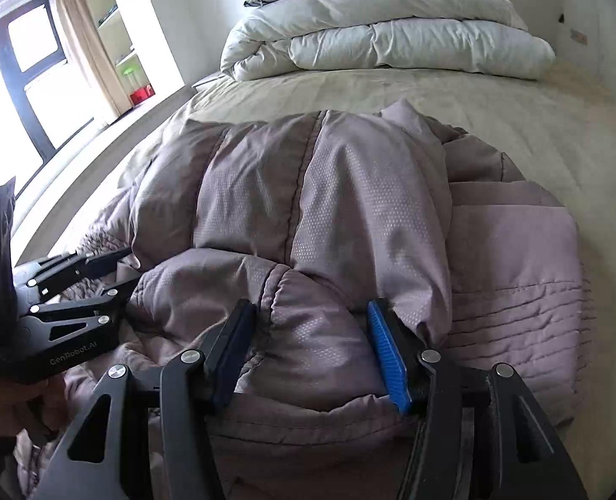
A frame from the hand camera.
Give an estimate of the distance between point <320, 462> and point <256, 48>. (Unit: metres)
=> 0.874 metres
Where along the depth axis is point <403, 367>, counting from the camera? (Unit: metres)
=> 0.069 metres
Give me the range from the camera to point <380, 337>. (Unit: metres)
=> 0.092 metres
Distance of point <271, 44> from the lens? (Unit: metres)
=> 0.583 metres
